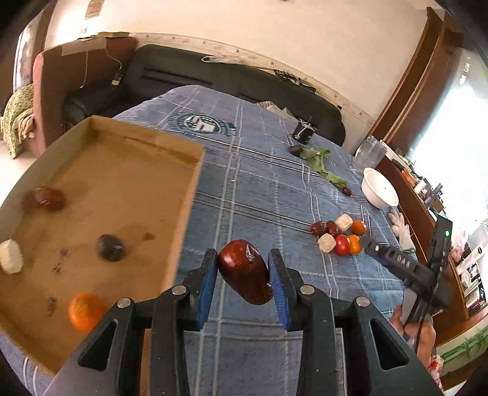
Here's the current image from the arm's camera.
Input: Give me the width of the dark red jujube, please.
Output: Around 2.7 centimeters across.
Input: Which is nearer in depth, the dark sofa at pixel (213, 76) or the dark fruit?
Output: The dark fruit.
Input: Which lies at the greater depth: the cardboard tray or the dark red jujube?
Output: My answer is the cardboard tray.
